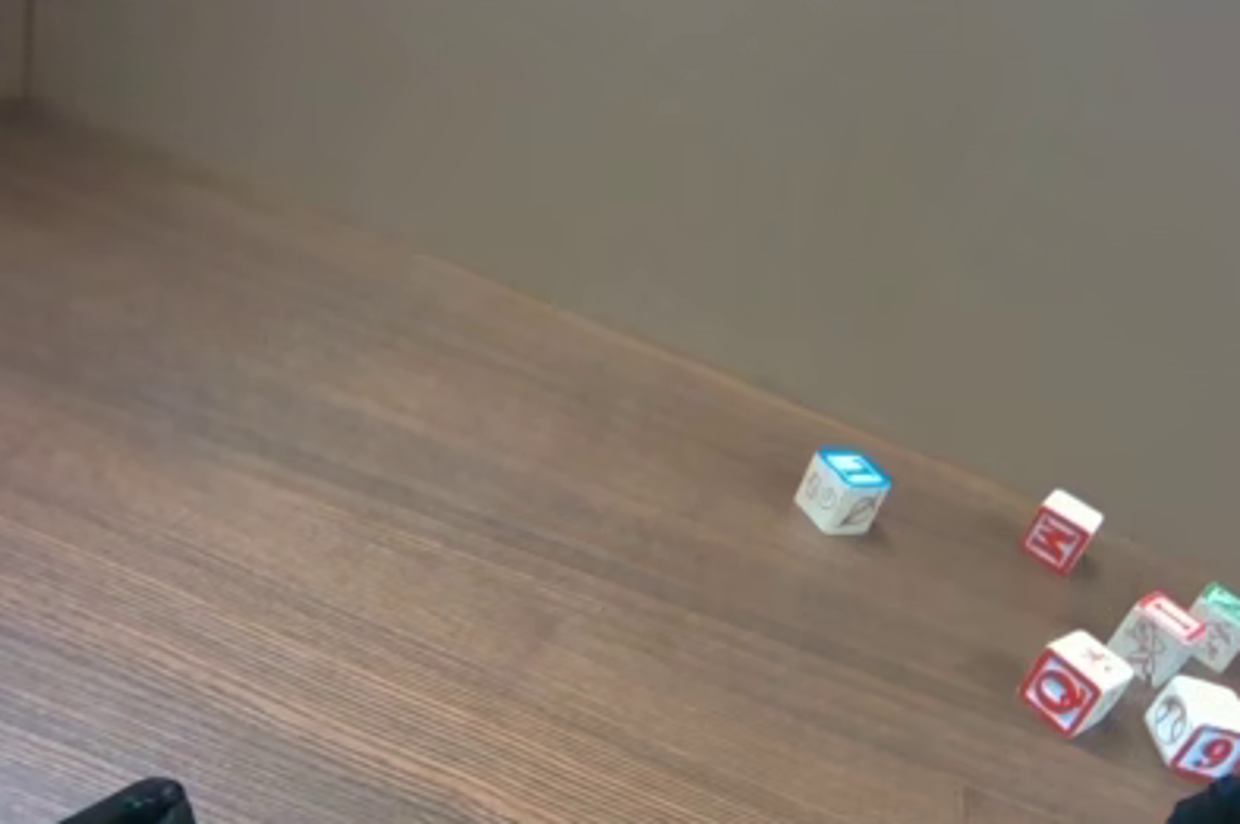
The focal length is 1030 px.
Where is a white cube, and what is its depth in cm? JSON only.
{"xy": [1206, 728], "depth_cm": 42.2}
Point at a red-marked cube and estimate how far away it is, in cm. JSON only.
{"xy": [1062, 533], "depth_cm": 55.1}
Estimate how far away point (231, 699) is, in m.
0.302
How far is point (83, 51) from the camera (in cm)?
62.7
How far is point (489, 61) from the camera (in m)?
0.584
